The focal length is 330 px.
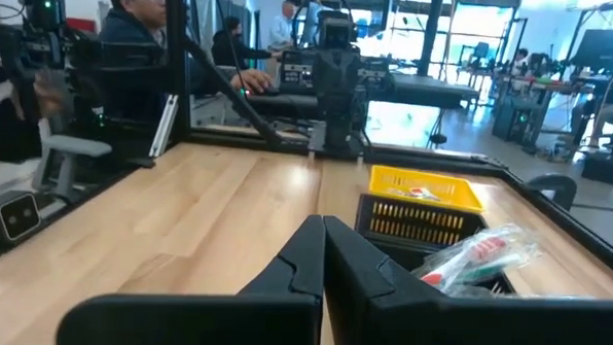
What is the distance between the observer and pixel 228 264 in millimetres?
375

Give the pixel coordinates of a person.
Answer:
(135, 45)

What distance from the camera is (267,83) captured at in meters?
1.064

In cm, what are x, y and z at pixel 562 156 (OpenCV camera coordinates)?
(282.1, -18.2, 376.1)

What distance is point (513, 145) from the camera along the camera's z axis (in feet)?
13.845

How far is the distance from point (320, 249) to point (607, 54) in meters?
4.909

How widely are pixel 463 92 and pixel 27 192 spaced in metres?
1.127

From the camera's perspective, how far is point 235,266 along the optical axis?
372 mm

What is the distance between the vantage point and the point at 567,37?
383.9 centimetres

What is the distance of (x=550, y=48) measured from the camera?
389.7 centimetres

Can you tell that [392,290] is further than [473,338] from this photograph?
Yes

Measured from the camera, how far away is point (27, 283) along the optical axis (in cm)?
31.3

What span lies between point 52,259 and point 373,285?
0.412m

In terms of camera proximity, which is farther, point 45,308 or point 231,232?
point 231,232

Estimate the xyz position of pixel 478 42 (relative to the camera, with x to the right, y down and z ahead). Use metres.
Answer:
(1.993, -1.502, 3.914)

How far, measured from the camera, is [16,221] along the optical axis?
1.189 feet

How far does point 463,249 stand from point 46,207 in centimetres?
49.1

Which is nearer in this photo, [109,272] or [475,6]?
[109,272]
